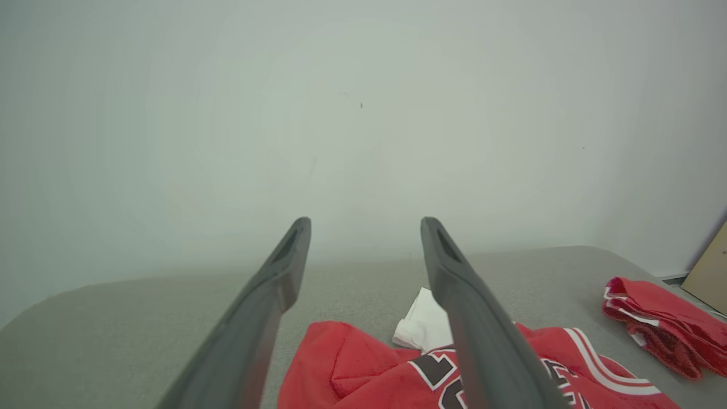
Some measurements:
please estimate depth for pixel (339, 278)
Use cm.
41.9 cm

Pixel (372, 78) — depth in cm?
48.0 cm

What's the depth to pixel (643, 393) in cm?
25.3 cm

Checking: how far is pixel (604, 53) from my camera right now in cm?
57.2 cm

